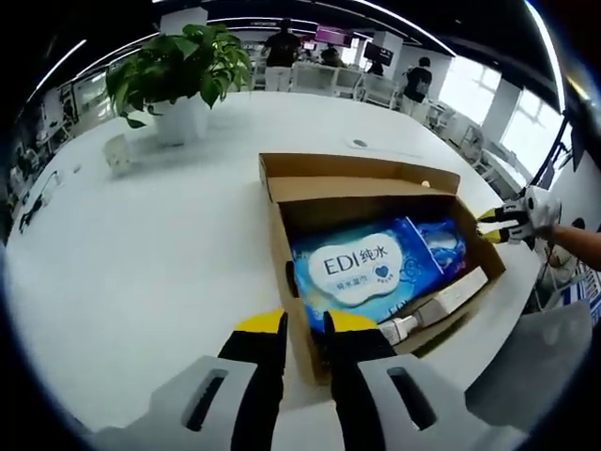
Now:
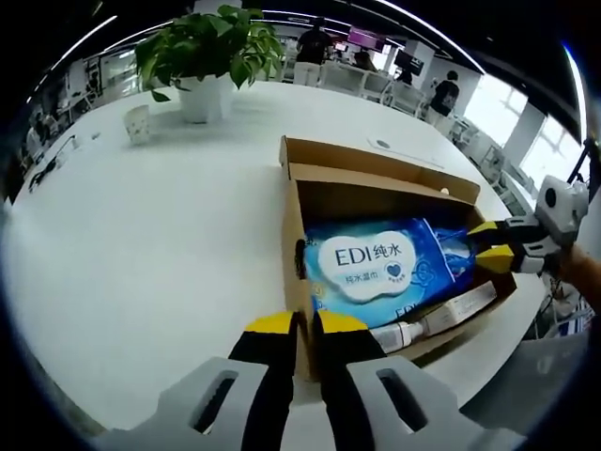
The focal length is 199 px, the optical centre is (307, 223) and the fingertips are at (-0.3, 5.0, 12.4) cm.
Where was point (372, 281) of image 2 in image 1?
[362, 285]
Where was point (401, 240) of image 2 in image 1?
[386, 241]
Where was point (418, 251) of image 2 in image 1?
[404, 249]
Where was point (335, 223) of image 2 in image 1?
[321, 233]
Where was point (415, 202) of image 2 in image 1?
[396, 202]
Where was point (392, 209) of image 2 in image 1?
[374, 212]
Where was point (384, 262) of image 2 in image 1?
[372, 265]
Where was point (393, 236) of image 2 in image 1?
[378, 238]
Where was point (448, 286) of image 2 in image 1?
[437, 278]
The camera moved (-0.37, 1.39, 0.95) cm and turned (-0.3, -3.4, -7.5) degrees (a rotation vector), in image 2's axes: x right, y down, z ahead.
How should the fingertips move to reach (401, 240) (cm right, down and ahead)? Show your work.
Match in image 1: (386, 241)
Lens distortion: small
With the camera's turn undone = (386, 241) rotated by (0.3, 3.4, 7.5) degrees = (397, 252)
Parallax in y = 252 - 240 = 12 px
Pixels from centre = 252 - 223 = 29 px
Depth = (focal length * move down - pixels from centre * move ahead) / parallax = (199 * 1.39 - 29 * 0.95) / 12 = (276.61 - 27.55) / 12 = 249.06 / 12 = 20.8 cm
Right of the camera ≈ 10.7 cm
Down from the camera ≈ 1.9 cm
Offset = (right, down, depth) - fingertips = (10.7, 1.9, 20.8) - (-0.3, 5.0, 12.4) = (11.0, -3.1, 8.4) cm
Between the fingers? no
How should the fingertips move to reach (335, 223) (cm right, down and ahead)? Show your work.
Match in image 1: (321, 233)
Lens distortion: small
With the camera's turn undone = (321, 233) rotated by (0.3, 3.4, 7.5) degrees = (332, 235)
Parallax in y = 235 - 223 = 12 px
Pixels from centre = 235 - 223 = 12 px
Depth = (focal length * move down - pixels from centre * move ahead) / parallax = (199 * 1.39 - 12 * 0.95) / 12 = (276.61 - 11.4) / 12 = 265.21 / 12 = 22.1 cm
Right of the camera = (x - centre x) * depth / focal length = (335 - 307) * 22.1 / 199 = 3.1 cm
Down from the camera = (y - centre y) * depth / focal length = (223 - 223) * 22.1 / 199 = 0.0 cm
Offset = (right, down, depth) - fingertips = (3.1, 0.0, 22.1) - (-0.3, 5.0, 12.4) = (3.4, -5.0, 9.7) cm
Between the fingers? no
